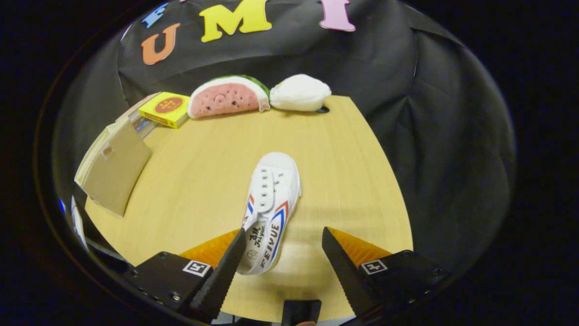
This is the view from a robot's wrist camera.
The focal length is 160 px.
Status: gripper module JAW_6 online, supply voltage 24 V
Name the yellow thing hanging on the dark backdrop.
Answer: A letter M
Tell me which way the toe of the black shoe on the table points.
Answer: The shoe is white; its toe points away from the gripper.
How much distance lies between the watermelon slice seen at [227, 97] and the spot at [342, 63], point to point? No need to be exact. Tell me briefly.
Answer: ~530 millimeters
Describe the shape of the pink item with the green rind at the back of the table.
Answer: It is roughly a half circle, with a curved top and a flatter bottom.
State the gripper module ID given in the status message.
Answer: JAW_6
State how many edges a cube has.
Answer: A cube has twelve edges.
